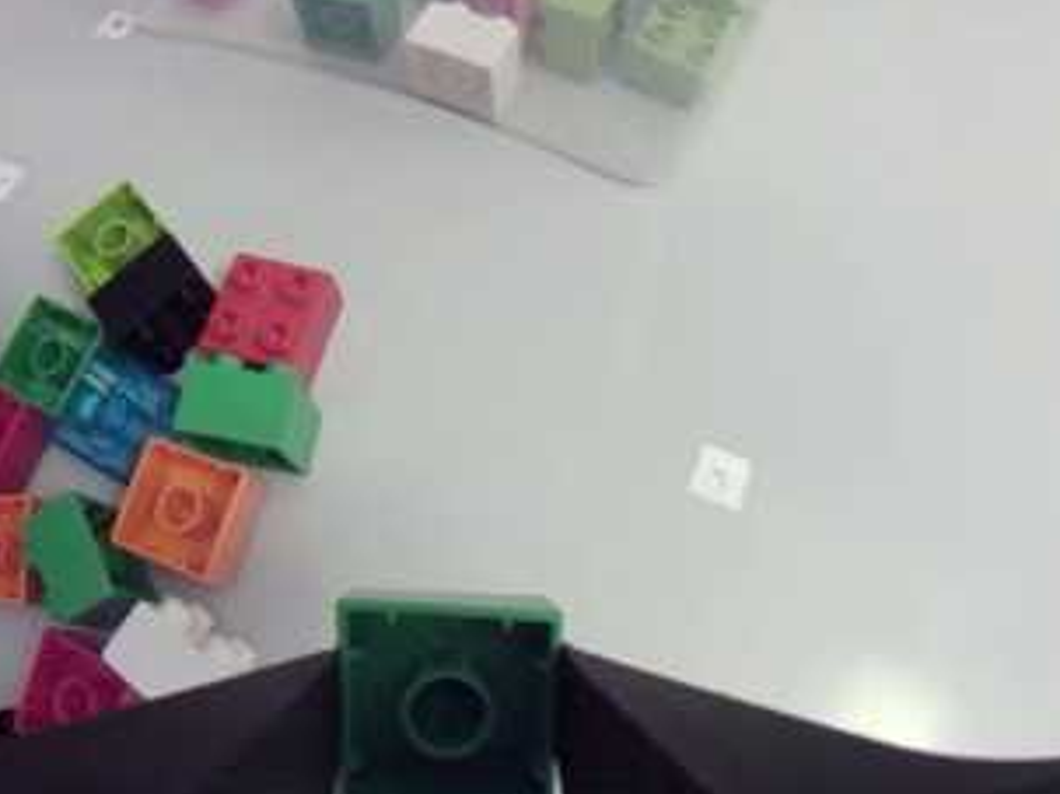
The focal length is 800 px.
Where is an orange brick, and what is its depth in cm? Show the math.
Pixel: (190, 498)
Edge pixels: (168, 564), (207, 459)
Span in the image = √((207 − 168)² + (564 − 459)²) = 112 px
Actual span ≈ 3.1 cm
Depth = focal length × actual span ÷ span in the image = 800 × 3.1 ÷ 112 = 22.1 cm
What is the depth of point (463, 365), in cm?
23.3
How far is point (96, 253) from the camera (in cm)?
23.6
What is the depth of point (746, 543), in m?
0.217
